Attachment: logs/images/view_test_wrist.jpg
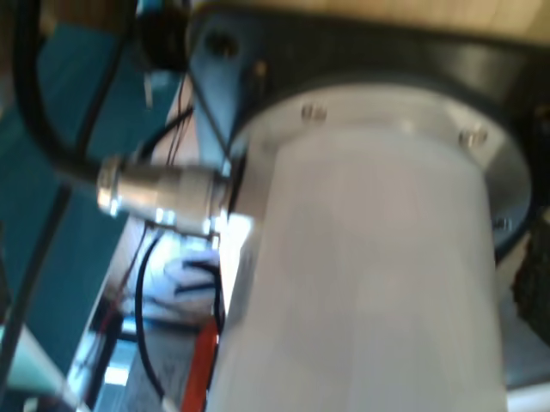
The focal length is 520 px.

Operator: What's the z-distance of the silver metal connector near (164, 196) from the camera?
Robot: 19.1 cm.
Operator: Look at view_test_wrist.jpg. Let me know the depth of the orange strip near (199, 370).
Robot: 262.1 cm.
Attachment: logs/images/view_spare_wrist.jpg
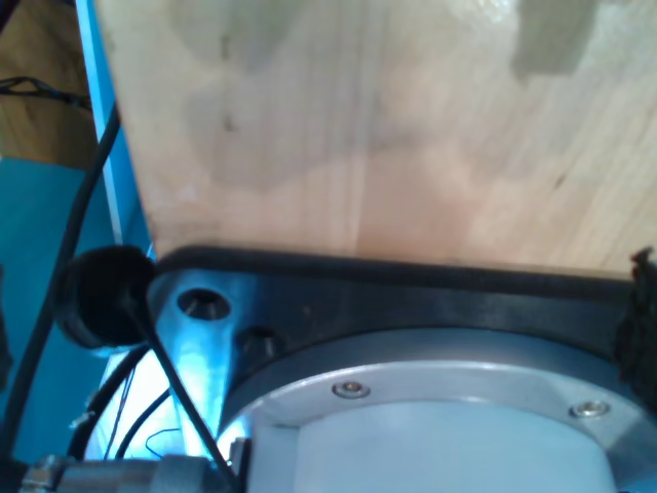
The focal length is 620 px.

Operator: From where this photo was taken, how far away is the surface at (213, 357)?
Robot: 15.1 cm.
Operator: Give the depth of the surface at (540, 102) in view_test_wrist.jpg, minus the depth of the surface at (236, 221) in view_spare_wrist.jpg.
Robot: 4.8 cm.
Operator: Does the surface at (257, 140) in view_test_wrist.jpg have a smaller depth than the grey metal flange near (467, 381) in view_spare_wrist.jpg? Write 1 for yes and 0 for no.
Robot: 0
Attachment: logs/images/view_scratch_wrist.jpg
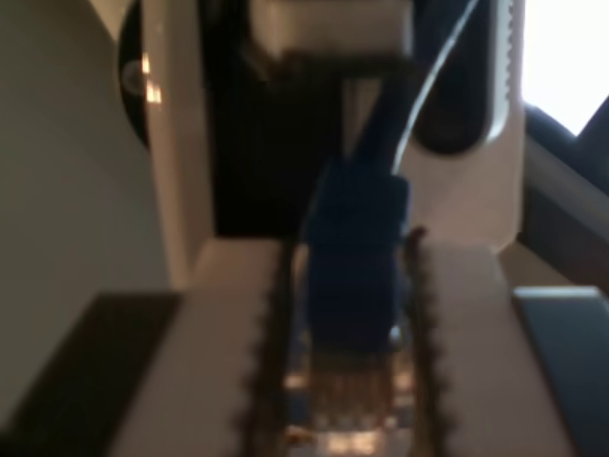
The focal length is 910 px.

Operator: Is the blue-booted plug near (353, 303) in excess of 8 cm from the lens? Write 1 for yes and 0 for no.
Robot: 1
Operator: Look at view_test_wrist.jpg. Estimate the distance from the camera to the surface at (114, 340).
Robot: 278.3 cm.
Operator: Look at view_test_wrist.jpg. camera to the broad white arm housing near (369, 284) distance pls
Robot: 14.3 cm.
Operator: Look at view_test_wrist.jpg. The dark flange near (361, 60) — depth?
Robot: 17.0 cm.
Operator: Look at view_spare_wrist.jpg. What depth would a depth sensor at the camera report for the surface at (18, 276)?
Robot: 102.9 cm.
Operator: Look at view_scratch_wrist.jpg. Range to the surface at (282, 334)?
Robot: 10.3 cm.
